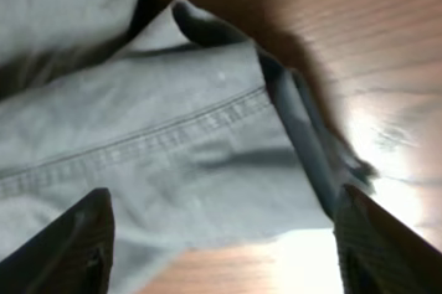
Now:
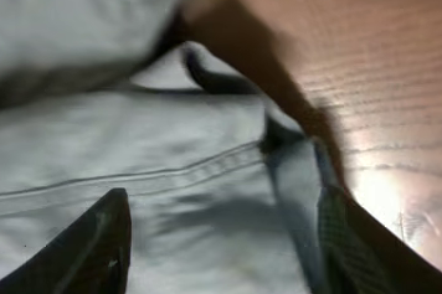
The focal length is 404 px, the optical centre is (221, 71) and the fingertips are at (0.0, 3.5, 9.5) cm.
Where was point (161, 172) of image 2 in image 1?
[176, 124]
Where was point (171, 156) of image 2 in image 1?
[182, 109]
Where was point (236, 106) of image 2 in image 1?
[230, 53]
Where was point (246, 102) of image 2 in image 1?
[238, 49]
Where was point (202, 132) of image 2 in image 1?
[204, 83]
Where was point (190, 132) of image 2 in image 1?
[193, 85]
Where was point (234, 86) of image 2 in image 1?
[222, 35]
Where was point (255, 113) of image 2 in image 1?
[249, 58]
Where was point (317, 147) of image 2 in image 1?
[296, 79]
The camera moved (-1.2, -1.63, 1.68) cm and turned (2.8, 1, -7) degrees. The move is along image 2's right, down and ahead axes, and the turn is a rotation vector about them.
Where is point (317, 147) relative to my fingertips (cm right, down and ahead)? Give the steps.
Match in image 1: (296, 79)
Lens distortion: small
Corrected for the turn = (296, 79) rotated by (-2.8, -1, 7) degrees = (286, 107)
Shift in y = 107 − 147 = -40 px
Pixels from centre = 107 − 71 = 36 px
Depth = (focal length × move down − pixels from centre × move ahead) / shift = (404 × (-1.63) − 36 × 1.68) / (-40) = (-658.52 − 60.48) / (-40) = -719 / (-40) = 18.0 cm
Right of the camera = (x − centre x) × depth / focal length = (317 − 221) × 18.0 / 404 = 4.3 cm
Down from the camera = (y − centre y) × depth / focal length = (147 − 71) × 18.0 / 404 = 3.4 cm
Offset = (right, down, depth) − fingertips = (4.3, 3.4, 18.0) − (0.0, 3.5, 9.5) = (4.3, -0.1, 8.5) cm
Between the fingers? no
